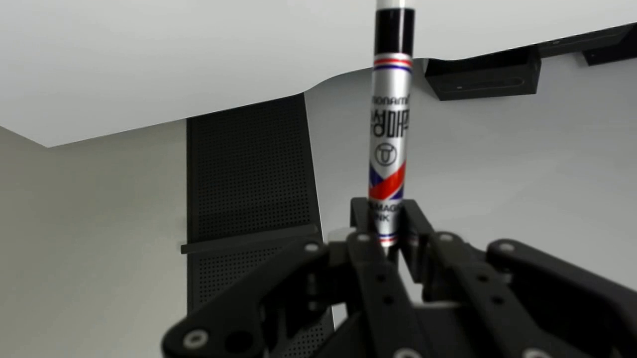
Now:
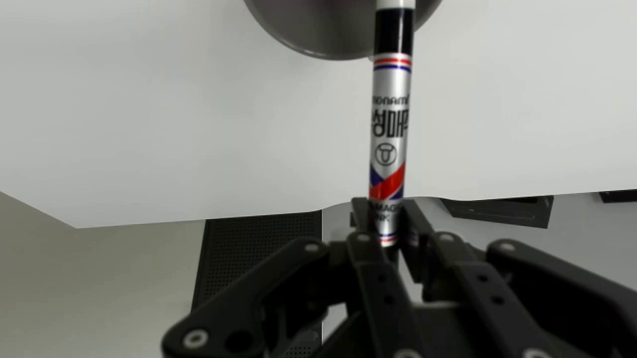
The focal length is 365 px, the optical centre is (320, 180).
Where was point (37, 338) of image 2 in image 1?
[36, 277]
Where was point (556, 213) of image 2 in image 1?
[542, 83]
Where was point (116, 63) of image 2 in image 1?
out of view
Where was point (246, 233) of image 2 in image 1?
[231, 146]
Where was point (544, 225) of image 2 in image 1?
[533, 91]
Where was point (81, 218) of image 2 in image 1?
[50, 134]
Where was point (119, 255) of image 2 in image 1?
[102, 186]
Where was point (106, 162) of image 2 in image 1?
[62, 47]
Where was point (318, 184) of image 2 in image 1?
[302, 54]
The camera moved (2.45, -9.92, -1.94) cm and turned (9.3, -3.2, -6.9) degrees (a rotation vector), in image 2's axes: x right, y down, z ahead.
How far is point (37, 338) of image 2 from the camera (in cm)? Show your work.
In image 1: (36, 277)
Lens distortion: small
Without the rotation = (36, 277) rotated by (-9.3, 3.2, 6.9) degrees = (41, 303)
Shift in y = 303 − 338 = -35 px
Pixels from centre = 303 − 180 = 123 px
Depth = (focal length × move down − pixels from centre × move ahead) / shift = (365 × (-9.92) − 123 × (-1.94)) / (-35) = (-3620.8 − (-238.62)) / (-35) = -3382.18 / (-35) = 96.6 cm
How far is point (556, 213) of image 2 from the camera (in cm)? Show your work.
In image 1: (542, 83)
Lens distortion: small
Without the rotation = (542, 83) rotated by (-9.3, 3.2, 6.9) degrees = (572, 170)
Shift in y = 170 − 213 = -43 px
Pixels from centre = 170 − 180 = -10 px
Depth = (focal length × move down − pixels from centre × move ahead) / shift = (365 × (-9.92) − (-10) × (-1.94)) / (-43) = (-3620.8 − 19.4) / (-43) = -3640.2 / (-43) = 84.7 cm
